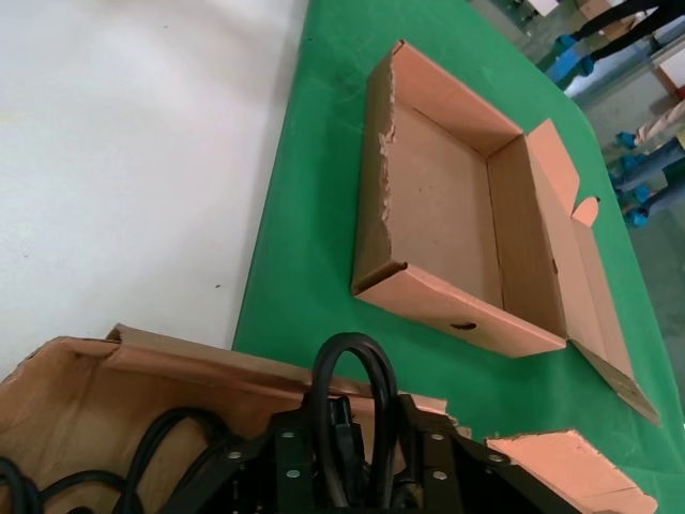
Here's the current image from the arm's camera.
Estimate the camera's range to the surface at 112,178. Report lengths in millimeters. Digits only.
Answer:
241
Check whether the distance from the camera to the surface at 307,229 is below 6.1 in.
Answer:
nope
